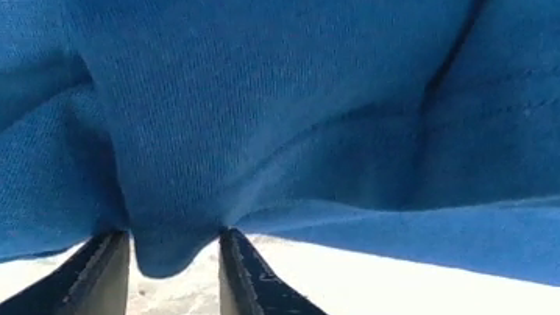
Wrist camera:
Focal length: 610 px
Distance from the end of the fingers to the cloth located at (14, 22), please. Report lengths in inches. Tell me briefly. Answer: The cloth located at (14, 22) is located 2.4in from the end effector's fingertips.
